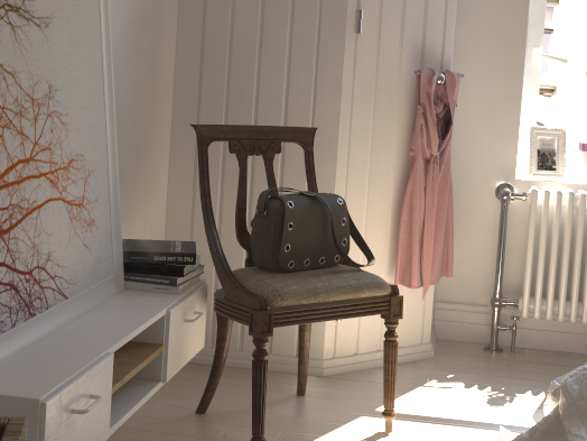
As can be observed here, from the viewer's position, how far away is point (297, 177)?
139 inches

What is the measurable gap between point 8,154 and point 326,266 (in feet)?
3.84

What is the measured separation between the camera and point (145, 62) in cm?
324

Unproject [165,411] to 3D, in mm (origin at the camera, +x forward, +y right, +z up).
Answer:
(3169, -393, -585)

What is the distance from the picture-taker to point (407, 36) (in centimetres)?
358

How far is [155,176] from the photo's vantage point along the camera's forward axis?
11.4ft

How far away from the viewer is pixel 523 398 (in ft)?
11.3

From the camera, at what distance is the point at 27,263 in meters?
2.24

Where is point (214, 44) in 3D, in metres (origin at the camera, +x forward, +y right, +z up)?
(3.51, -0.28, 0.63)

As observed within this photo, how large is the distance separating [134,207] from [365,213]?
0.84 meters

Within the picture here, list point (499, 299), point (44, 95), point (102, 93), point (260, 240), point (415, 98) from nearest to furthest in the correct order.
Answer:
point (44, 95) < point (102, 93) < point (260, 240) < point (415, 98) < point (499, 299)

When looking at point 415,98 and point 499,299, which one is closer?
point 415,98

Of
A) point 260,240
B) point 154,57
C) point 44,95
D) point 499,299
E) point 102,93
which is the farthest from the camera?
point 499,299

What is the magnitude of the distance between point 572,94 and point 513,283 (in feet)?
2.81

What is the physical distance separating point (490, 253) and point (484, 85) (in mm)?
692

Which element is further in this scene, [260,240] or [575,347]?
[575,347]

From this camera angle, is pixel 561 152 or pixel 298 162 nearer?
pixel 298 162

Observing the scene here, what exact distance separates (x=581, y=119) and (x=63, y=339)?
2662 millimetres

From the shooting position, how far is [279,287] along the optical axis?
2.81 meters

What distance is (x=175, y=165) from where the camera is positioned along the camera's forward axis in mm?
3599

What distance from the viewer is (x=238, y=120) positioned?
353cm

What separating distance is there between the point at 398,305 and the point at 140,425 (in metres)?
0.84

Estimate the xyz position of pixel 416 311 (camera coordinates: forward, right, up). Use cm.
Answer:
(382, 47, -35)
